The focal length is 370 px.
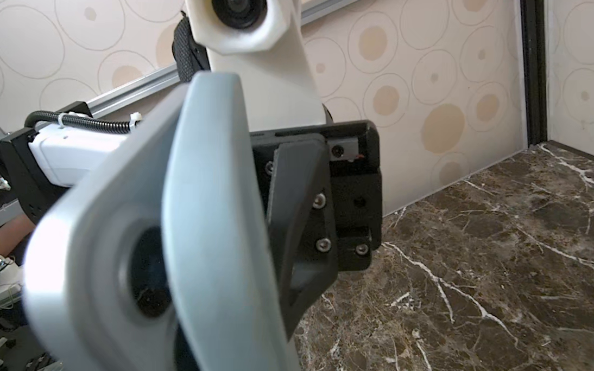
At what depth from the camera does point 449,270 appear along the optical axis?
61.0 cm

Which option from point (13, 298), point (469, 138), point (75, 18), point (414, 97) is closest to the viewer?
point (75, 18)

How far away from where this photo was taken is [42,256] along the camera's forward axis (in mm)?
46

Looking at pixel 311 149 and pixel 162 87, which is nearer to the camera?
pixel 311 149

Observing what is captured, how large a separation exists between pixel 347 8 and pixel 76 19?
18.34 inches

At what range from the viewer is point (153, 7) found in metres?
0.638

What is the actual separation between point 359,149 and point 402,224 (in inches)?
24.43

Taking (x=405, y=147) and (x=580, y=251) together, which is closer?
(x=580, y=251)

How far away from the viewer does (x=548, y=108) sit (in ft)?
2.684

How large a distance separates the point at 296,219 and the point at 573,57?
83.3cm

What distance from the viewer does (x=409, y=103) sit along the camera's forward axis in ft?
2.597

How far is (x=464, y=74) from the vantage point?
31.21 inches

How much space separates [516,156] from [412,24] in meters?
0.360

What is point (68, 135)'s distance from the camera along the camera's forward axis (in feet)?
1.256

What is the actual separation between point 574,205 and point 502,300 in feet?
0.803

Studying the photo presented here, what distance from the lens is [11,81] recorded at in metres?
0.631

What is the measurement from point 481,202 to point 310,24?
1.525 feet

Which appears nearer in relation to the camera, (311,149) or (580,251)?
(311,149)

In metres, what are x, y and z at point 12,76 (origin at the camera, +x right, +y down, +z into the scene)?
(-0.474, -0.168, 0.629)

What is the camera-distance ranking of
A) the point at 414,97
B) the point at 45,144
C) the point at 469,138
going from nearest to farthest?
the point at 45,144, the point at 414,97, the point at 469,138

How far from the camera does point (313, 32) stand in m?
0.702

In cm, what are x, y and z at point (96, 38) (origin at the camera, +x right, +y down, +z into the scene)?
(-33.7, -22.9, 63.7)

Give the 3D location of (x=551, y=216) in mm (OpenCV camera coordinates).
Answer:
(445, 53, 627)
